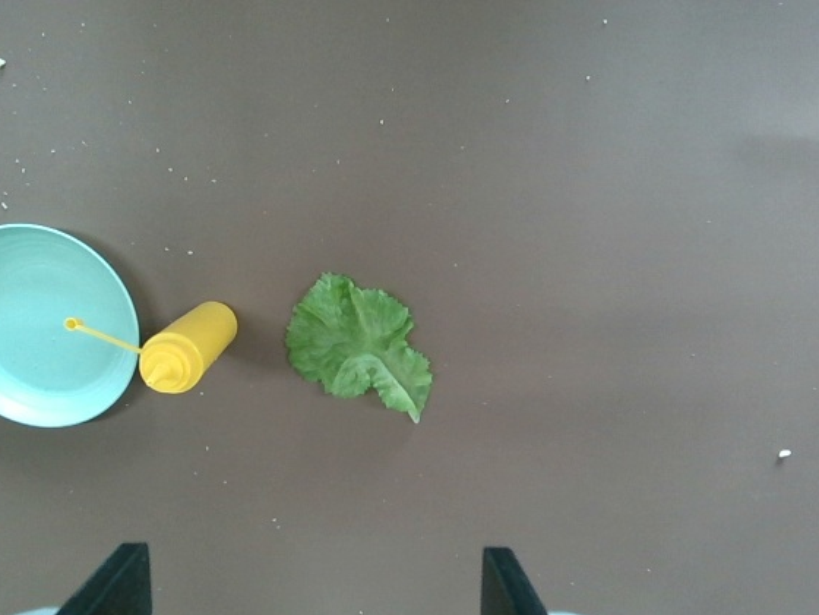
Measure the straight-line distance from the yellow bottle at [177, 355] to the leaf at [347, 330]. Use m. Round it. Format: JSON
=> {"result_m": 0.19}
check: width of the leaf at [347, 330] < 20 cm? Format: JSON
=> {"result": true}
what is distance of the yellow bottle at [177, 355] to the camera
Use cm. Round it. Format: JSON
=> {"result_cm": 41}
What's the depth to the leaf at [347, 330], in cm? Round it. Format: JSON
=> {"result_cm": 55}
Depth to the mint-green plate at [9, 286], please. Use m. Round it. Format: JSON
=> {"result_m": 0.55}
